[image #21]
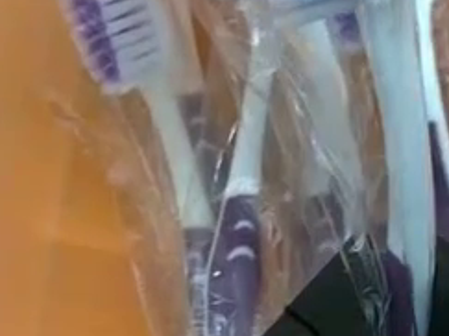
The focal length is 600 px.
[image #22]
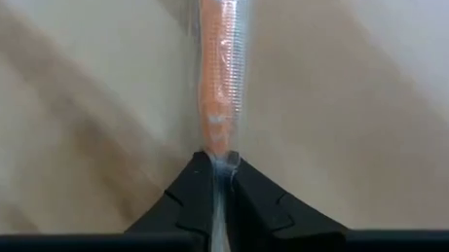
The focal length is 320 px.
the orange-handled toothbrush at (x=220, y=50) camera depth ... 3.9 inches
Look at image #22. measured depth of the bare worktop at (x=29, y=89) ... 4.0 inches
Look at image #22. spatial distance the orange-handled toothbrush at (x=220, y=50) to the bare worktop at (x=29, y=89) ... 2.6 inches
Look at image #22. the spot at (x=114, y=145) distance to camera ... 4.1 inches
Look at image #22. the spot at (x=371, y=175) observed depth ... 4.3 inches
